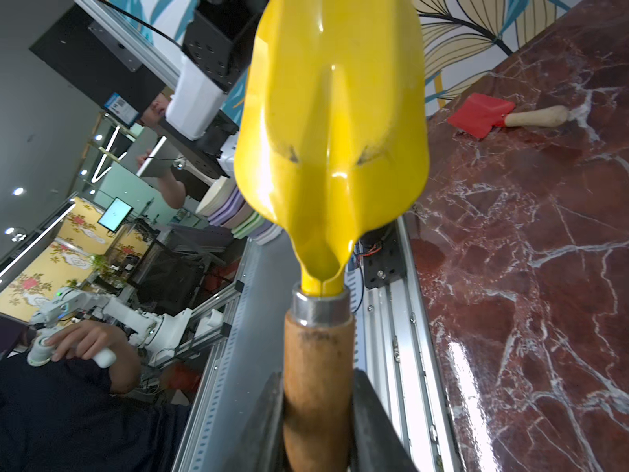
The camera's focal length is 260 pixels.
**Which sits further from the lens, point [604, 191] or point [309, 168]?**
point [604, 191]

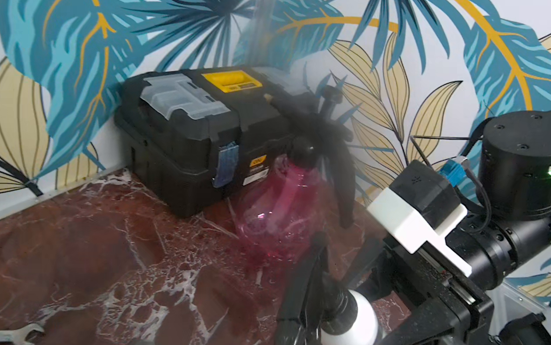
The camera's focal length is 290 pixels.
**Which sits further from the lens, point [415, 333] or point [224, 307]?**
point [224, 307]

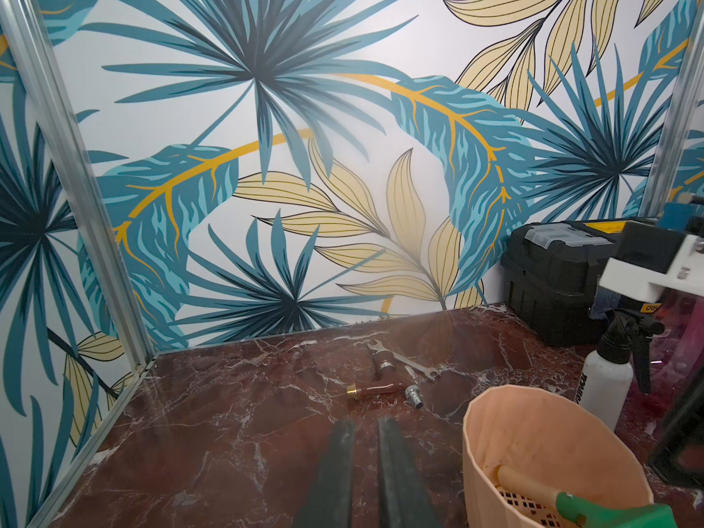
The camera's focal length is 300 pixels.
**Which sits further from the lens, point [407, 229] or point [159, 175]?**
point [407, 229]

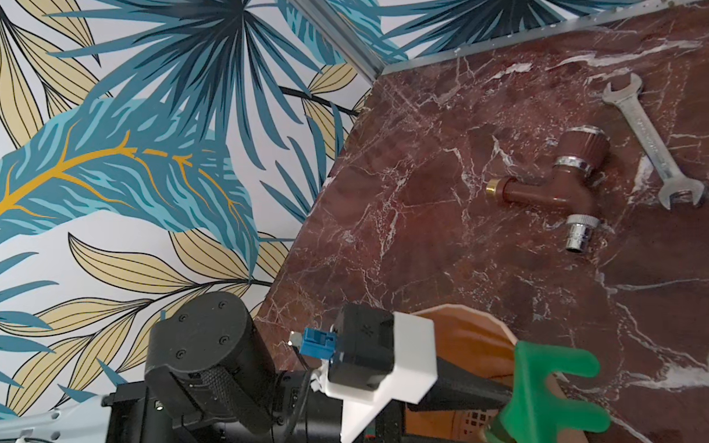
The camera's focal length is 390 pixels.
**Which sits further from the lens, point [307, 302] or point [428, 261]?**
point [307, 302]

